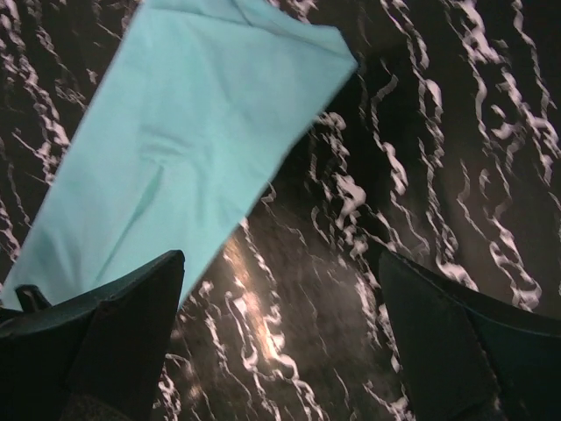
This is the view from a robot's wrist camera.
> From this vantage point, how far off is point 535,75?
13.0in
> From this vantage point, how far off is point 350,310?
15.6in
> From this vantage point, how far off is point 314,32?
13.9in
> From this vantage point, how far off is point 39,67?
16.2in
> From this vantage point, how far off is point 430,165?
14.1in
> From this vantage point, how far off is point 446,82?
13.5in
